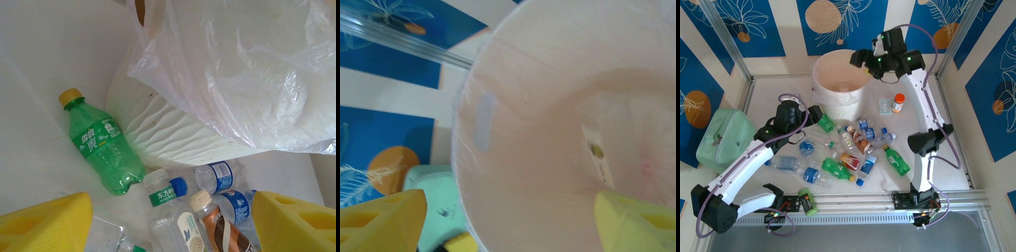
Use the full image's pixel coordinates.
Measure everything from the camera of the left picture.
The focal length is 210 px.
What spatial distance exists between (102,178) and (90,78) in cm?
17.6

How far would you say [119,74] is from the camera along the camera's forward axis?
0.936 feet

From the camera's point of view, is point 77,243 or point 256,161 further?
point 256,161

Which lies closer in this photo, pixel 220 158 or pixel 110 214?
pixel 220 158

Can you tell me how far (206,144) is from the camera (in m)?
0.214

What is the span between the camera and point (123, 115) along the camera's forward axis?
11.04 inches

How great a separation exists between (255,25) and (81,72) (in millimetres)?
310

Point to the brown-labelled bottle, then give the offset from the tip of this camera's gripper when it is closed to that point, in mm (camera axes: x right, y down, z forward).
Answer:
(225, 235), offset (75, 113, 182)

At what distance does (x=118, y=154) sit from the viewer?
272mm

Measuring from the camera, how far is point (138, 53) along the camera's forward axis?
14.9cm

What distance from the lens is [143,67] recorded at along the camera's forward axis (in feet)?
0.476

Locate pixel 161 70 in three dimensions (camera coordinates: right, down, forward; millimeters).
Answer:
(-5, -39, 144)

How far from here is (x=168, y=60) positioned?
0.141 meters

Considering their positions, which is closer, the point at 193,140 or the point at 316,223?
the point at 316,223

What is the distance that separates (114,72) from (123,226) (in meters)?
0.262

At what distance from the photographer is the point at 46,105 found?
0.979 feet

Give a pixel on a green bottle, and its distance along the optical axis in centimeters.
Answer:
[102, 153], 26.5 centimeters

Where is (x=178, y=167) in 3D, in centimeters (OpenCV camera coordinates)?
(1.6, 6.5, 32.1)

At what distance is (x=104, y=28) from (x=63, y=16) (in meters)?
0.073

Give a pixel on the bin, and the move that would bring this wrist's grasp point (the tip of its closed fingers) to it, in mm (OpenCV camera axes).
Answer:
(168, 137), offset (-2, -21, 143)
